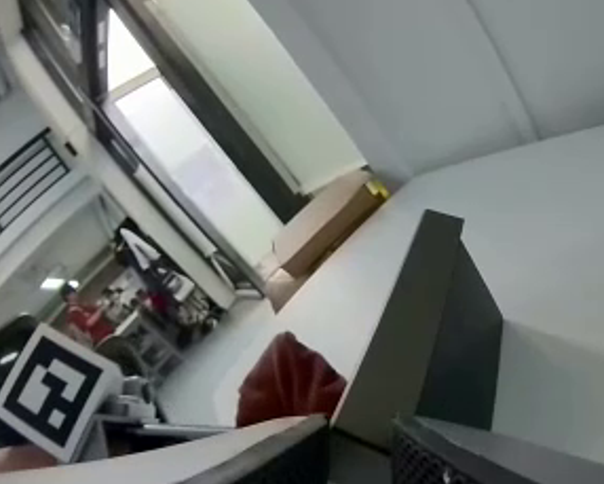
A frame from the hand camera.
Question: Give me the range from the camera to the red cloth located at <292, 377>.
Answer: 200 millimetres

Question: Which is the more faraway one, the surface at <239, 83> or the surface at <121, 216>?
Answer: The surface at <121, 216>

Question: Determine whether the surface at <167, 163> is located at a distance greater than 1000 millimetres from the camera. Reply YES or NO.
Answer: YES

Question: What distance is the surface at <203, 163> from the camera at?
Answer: 2982 millimetres

